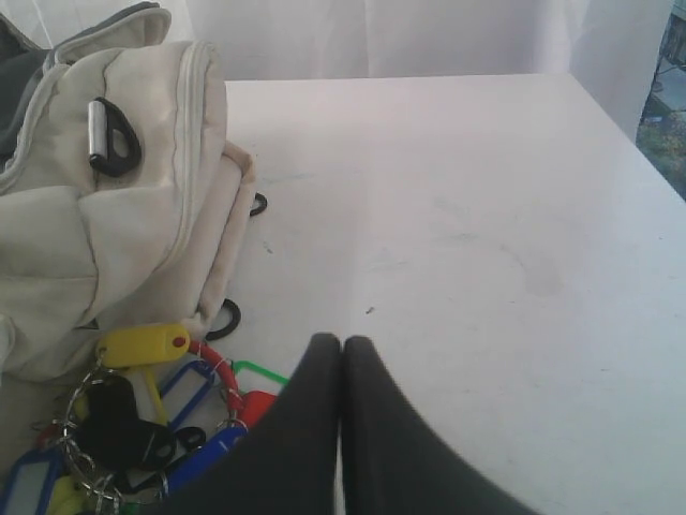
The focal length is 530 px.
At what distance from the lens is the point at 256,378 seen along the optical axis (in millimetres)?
314

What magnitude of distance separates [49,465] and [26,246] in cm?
11.8

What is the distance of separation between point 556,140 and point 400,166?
0.16 meters

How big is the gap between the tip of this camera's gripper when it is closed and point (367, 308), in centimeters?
23.8

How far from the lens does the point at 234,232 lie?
37.2 cm

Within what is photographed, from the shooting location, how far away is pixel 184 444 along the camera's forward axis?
279 mm

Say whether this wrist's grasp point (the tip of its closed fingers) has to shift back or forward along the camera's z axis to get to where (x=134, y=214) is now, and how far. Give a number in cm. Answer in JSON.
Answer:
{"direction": "forward", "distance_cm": 12.3}

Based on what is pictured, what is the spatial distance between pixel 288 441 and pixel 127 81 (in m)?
0.30

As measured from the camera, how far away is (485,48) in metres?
0.74

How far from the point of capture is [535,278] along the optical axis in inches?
14.68

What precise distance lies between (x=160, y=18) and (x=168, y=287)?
0.26 meters

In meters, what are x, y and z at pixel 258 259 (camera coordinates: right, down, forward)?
(-0.064, 0.018, 0.404)

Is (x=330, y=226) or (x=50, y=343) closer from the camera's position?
(x=50, y=343)

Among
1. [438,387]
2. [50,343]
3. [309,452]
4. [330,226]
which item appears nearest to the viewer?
[309,452]

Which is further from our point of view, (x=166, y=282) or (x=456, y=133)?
(x=456, y=133)

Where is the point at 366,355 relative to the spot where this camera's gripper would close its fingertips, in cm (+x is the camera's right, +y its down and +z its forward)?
(0.5, -0.8, -1.5)

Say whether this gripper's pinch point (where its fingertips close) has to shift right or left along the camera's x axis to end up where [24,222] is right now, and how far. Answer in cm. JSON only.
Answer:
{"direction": "left", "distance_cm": 12.6}

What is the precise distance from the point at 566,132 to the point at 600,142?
0.114 feet

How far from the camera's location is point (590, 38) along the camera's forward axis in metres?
0.72

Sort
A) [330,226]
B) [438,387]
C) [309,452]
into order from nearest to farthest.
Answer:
[309,452] < [438,387] < [330,226]

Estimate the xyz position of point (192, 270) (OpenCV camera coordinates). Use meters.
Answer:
(-0.086, 0.020, 0.303)

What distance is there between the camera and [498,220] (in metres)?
0.43

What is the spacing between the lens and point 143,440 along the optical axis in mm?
264

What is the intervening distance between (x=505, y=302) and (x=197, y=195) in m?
0.21

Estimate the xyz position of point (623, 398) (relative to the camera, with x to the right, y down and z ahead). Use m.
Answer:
(0.155, 0.090, 0.294)

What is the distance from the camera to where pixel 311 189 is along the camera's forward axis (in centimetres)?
48.1

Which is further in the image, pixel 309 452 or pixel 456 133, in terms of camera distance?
pixel 456 133
